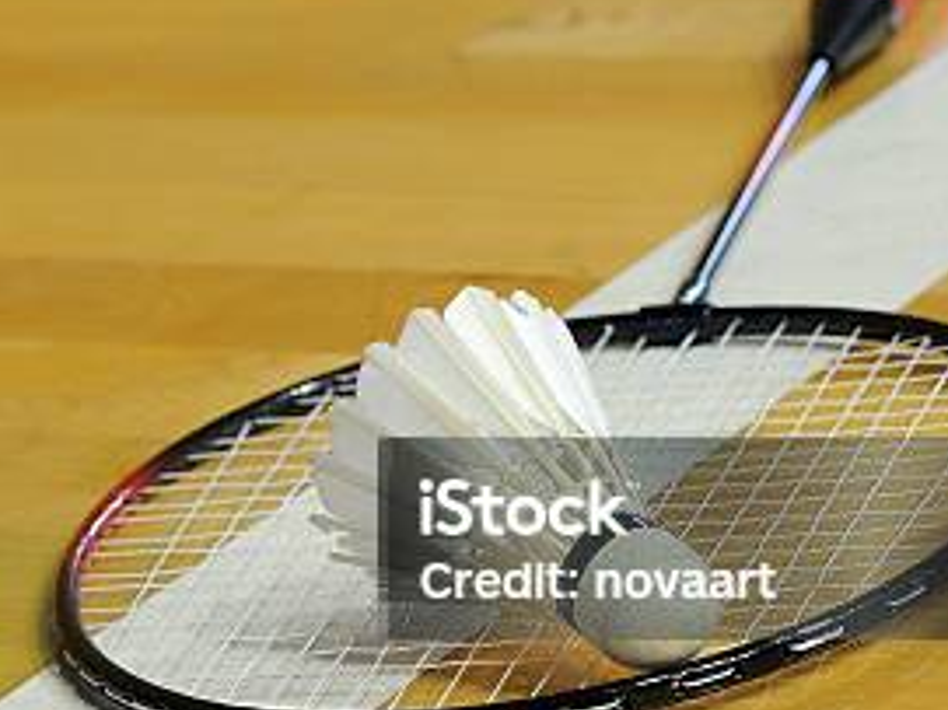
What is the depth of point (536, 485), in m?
1.409
